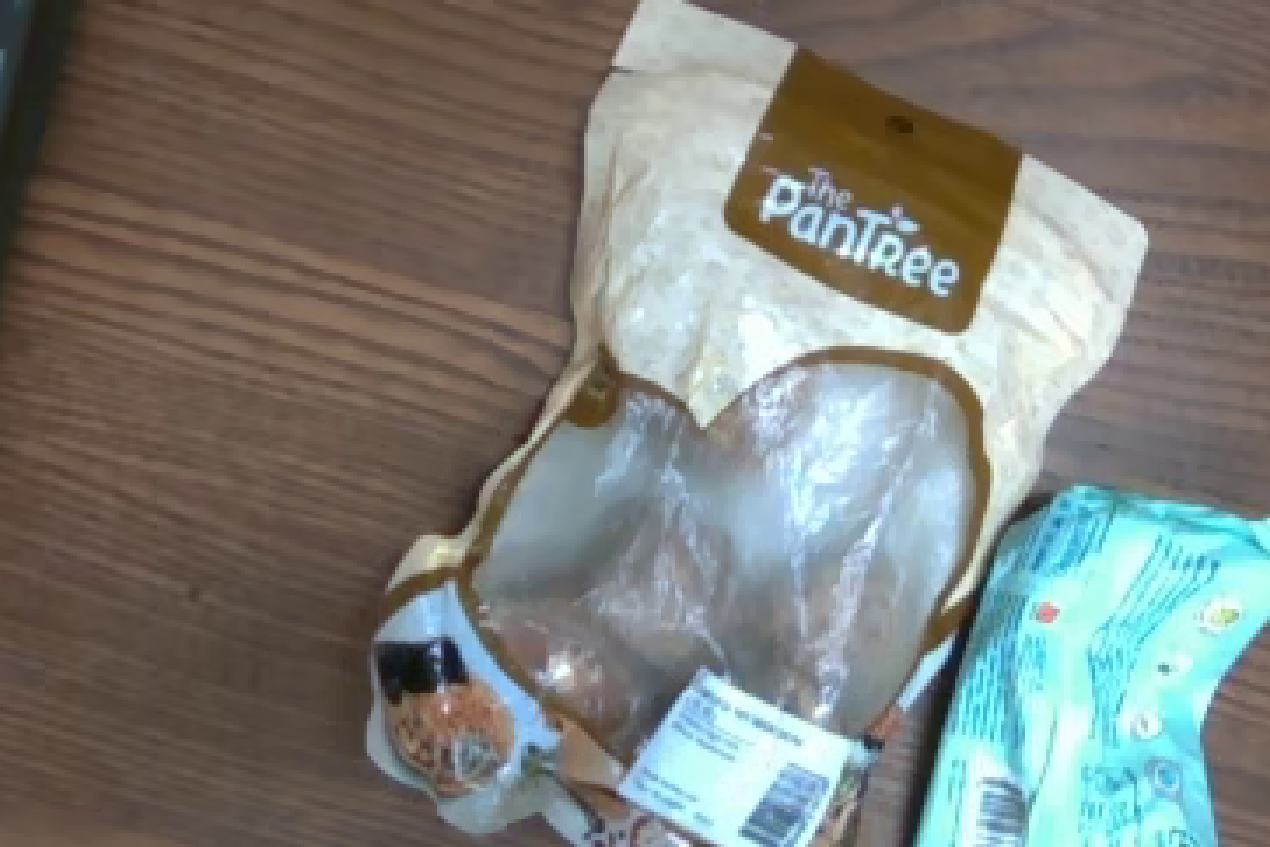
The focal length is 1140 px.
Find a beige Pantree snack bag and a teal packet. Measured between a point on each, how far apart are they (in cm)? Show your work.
Beige Pantree snack bag: pixel (659, 645), depth ≈ 27.6 cm
Teal packet: pixel (1142, 586), depth ≈ 28.6 cm
Gap across the image ≈ 12.2 cm
Depth gap = 28.6 − 27.6 = 1.0 cm
Straight-line distance = √(gap across the image² + depth gap²) = √(12.2² + 1.0²) = 12.2 cm
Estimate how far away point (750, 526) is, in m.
0.279
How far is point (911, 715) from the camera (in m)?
0.313
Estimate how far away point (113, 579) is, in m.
0.297
